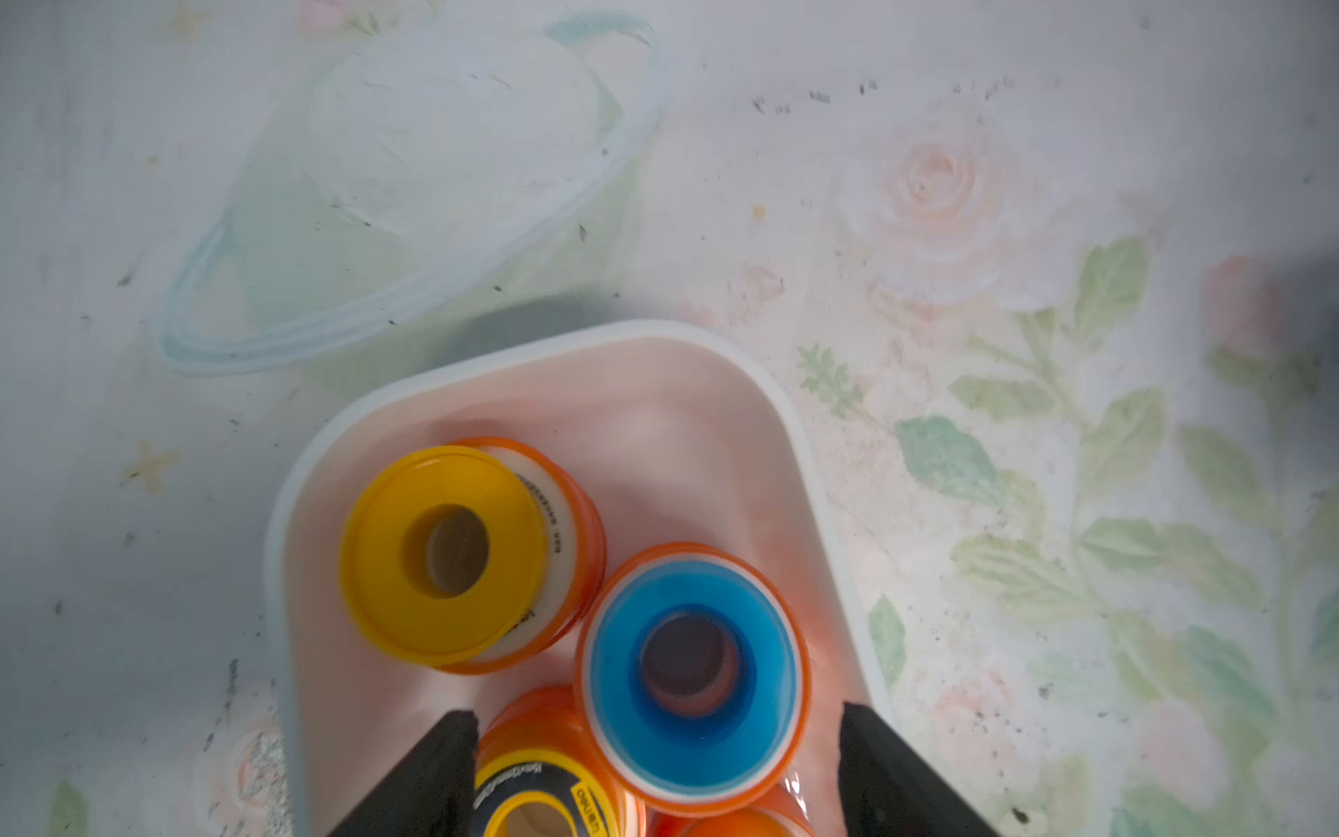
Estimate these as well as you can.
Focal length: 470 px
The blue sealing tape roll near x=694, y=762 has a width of 7 cm.
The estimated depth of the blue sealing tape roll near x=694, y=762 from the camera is 14 cm.
